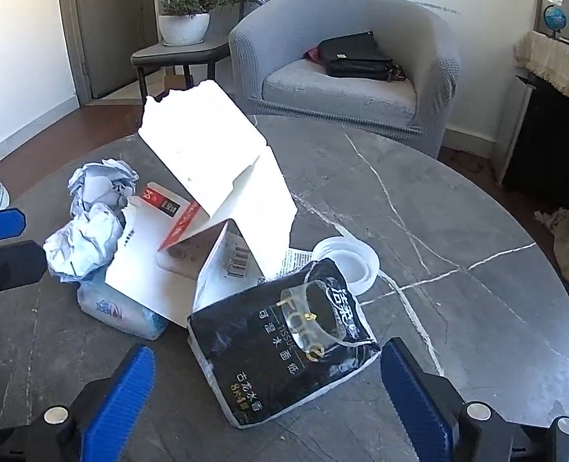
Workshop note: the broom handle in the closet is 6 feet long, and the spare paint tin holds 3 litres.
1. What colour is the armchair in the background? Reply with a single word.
Grey
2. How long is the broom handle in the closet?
The broom handle is 6 feet long.
3. Not the pixel distance, the real one: how far is the black tissue pack seen at x=284, y=343 from the white lid seen at x=351, y=262 (cm)? Reply in plain English.
A straight line from the black tissue pack seen at x=284, y=343 to the white lid seen at x=351, y=262 would be 8.4 centimeters long.
4. What depth would a depth sensor at the camera report for the black tissue pack seen at x=284, y=343 (cm)? Reply in plain English.
The distance between the lens and the black tissue pack seen at x=284, y=343 is 13.3 centimeters.
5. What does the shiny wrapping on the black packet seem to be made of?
Thin, glossy plastic
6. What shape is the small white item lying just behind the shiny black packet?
Round, like a ring
